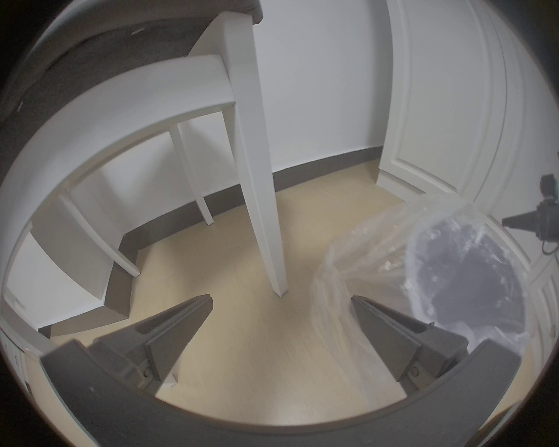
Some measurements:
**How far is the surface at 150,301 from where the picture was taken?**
about 12.4 in

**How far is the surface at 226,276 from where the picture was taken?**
about 14.6 in

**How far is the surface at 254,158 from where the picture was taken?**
about 4.8 in

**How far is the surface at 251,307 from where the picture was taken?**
about 12.2 in

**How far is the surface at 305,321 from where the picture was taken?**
about 10.9 in

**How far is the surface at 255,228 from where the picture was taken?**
about 7.4 in

